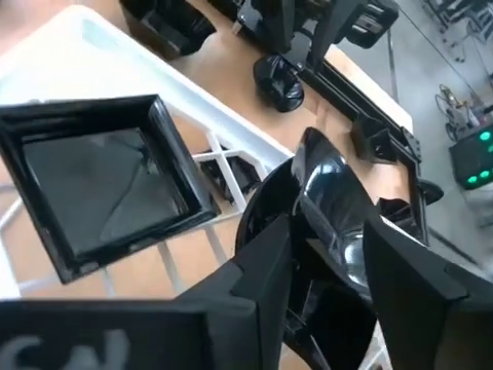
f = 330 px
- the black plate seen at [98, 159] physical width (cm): 6.3
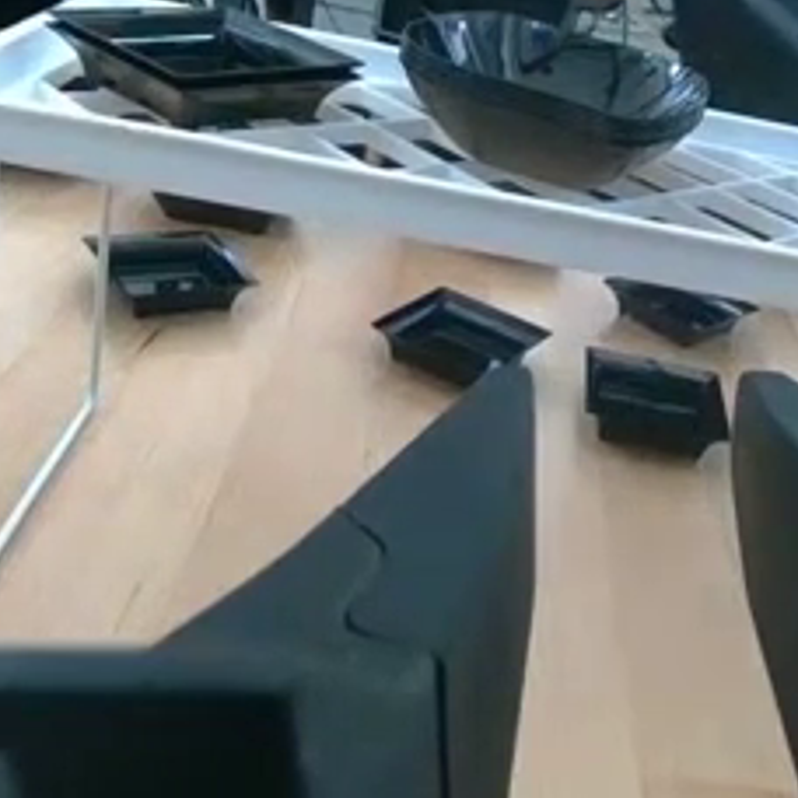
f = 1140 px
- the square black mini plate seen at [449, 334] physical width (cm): 5.6
